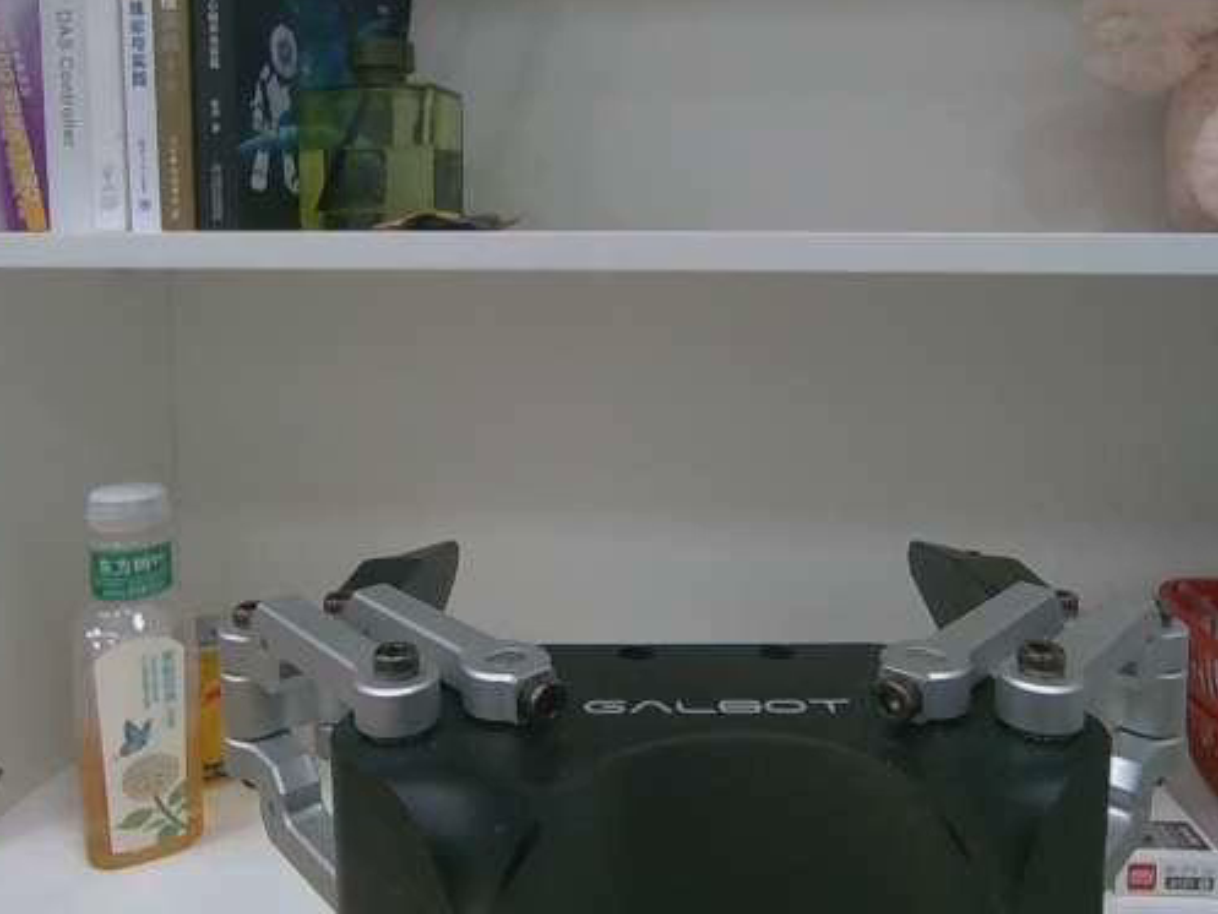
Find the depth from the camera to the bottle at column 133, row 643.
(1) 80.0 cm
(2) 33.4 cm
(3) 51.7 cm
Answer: (3)
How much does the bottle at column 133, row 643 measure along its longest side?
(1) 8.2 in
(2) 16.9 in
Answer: (1)
